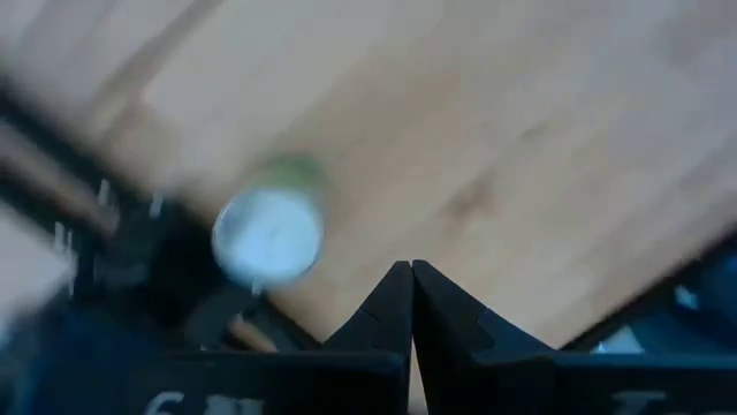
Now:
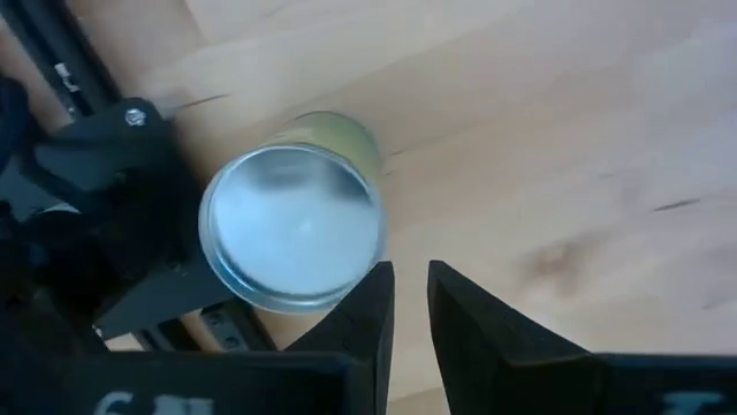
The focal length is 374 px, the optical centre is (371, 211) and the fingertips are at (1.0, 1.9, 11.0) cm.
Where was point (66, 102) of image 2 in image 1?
[111, 214]
